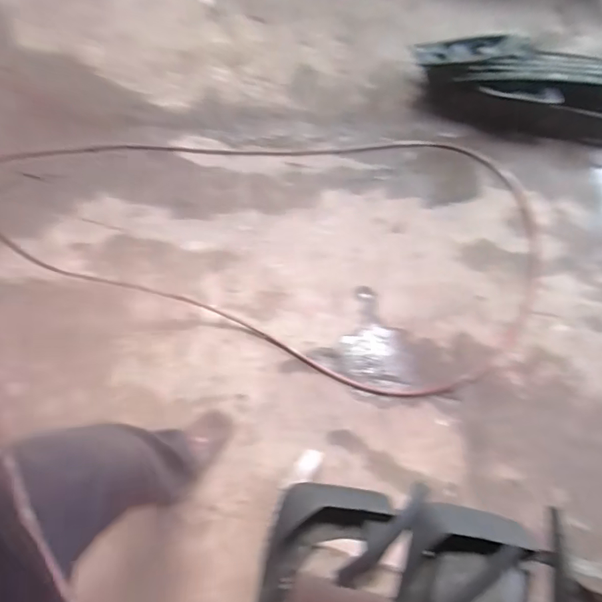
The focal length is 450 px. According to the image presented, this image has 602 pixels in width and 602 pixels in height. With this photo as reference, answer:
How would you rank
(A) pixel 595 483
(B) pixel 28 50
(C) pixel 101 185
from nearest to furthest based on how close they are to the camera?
1. (A) pixel 595 483
2. (C) pixel 101 185
3. (B) pixel 28 50

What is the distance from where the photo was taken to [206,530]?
3.850 ft

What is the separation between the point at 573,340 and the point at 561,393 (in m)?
0.178

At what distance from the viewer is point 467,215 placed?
1.496 m

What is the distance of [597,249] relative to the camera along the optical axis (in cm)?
140.8

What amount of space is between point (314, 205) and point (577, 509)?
117.8 centimetres

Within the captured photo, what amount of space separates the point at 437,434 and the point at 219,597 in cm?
70.3

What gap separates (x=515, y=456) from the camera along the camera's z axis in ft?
3.863

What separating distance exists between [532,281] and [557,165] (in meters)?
0.469

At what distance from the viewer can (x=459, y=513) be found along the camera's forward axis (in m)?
0.808

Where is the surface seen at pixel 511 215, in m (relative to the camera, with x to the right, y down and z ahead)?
(0.694, -0.281, 1.476)

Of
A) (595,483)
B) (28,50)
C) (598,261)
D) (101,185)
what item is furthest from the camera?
(28,50)

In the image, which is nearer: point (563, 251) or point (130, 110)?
point (563, 251)

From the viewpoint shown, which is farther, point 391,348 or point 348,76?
point 348,76

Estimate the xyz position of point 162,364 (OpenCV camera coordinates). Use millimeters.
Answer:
(-416, 196, 1391)

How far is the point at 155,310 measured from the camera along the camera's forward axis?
1449 millimetres

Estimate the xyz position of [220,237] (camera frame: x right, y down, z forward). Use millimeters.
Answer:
(-268, -210, 1561)

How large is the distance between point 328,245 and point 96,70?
1166mm

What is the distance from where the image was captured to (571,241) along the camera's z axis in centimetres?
143.0

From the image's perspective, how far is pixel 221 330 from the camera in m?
1.406

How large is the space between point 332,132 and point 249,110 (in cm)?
32.5

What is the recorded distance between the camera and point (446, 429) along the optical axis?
4.012 ft

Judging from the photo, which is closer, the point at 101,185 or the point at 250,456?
the point at 250,456
